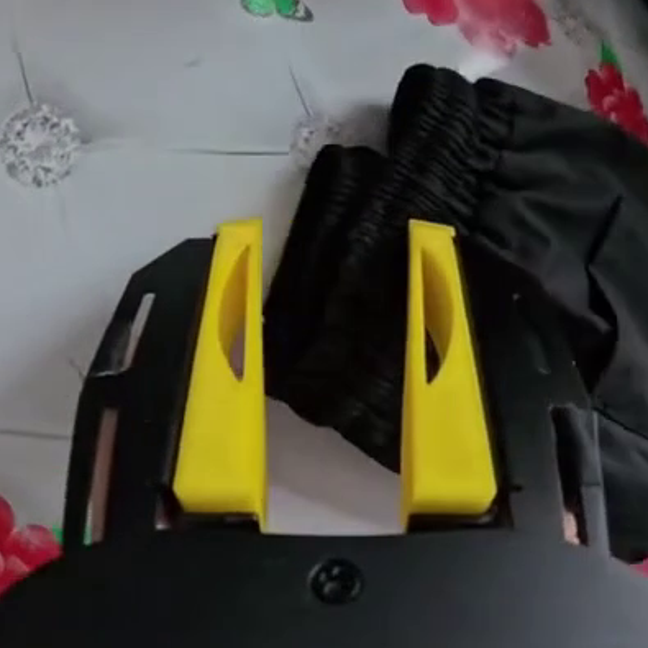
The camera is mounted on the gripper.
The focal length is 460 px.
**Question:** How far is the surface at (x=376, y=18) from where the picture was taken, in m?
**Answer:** Roughly 0.227 meters.

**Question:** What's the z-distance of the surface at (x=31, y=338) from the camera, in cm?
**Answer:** Roughly 17.9 centimeters.

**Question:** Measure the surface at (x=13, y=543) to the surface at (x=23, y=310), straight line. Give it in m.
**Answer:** Roughly 0.109 meters.

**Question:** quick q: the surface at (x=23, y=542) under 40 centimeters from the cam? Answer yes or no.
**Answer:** Yes.

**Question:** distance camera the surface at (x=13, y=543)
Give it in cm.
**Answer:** Roughly 17.8 centimeters.

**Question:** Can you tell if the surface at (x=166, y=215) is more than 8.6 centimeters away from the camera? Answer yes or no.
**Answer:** Yes.

